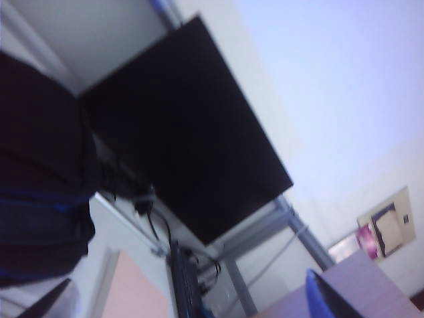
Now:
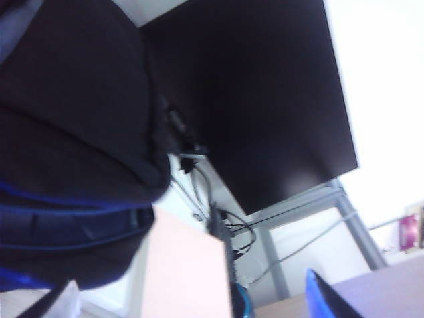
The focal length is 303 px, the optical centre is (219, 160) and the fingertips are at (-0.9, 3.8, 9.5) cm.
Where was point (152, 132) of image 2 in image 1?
[83, 159]
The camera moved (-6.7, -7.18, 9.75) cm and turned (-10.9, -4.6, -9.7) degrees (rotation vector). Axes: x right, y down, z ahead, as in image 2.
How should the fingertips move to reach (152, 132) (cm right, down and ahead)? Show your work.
Match in image 1: (83, 159)
Lens distortion: small
With the camera's turn undone = (83, 159) rotated by (10.9, 4.6, 9.7) degrees = (115, 81)
Parallax in y = 81 - 132 = -51 px
Pixels from centre = 81 - 160 = -79 px
Depth = (focal length * move down - pixels from centre * move ahead) / parallax = (303 * (-7.18) - (-79) * 9.75) / (-51) = (-2175.54 - (-770.25)) / (-51) = -1405.29 / (-51) = 27.6 cm
Right of the camera = (x - centre x) * depth / focal length = (152 - 219) * 27.6 / 303 = -6.1 cm
Down from the camera = (y - centre y) * depth / focal length = (132 - 160) * 27.6 / 303 = -2.6 cm
From the fingertips = (right, down, depth) - fingertips = (-6.1, -2.6, 27.6) - (-0.9, 3.8, 9.5) = (-5.2, -6.4, 18.1) cm
Would closing now pinch that exact spot? no
